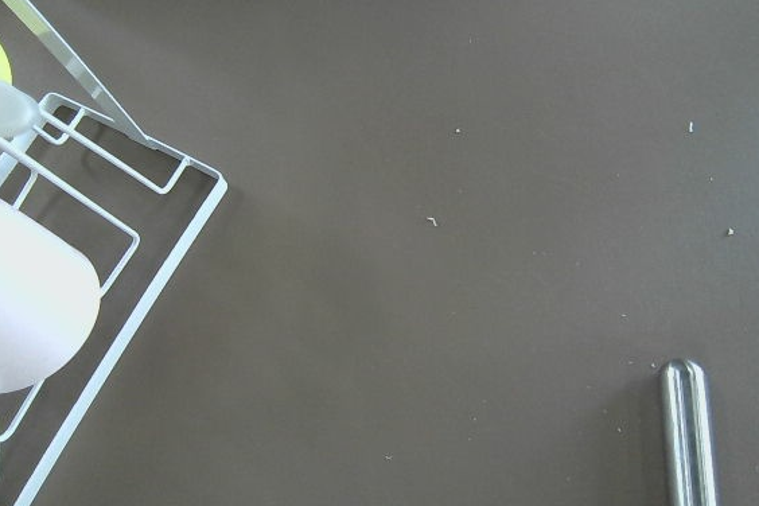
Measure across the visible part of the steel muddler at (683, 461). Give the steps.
Physical size ~ 2.4 cm
Endpoints: (667, 463), (713, 458)
Size in the image = sqrt((713 - 667)**2 + (463 - 458)**2) = 46 px
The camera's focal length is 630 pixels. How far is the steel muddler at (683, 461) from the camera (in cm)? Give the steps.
Distance from the camera = focal length * physical size / size in the image = 630 * 2.4 / 46 = 32.9 cm
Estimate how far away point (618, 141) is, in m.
0.392
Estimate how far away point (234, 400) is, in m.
0.349
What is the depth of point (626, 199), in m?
0.381
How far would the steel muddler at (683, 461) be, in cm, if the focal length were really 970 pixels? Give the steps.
Distance from the camera = focal length * physical size / size in the image = 970 * 2.4 / 46 = 50.6 cm
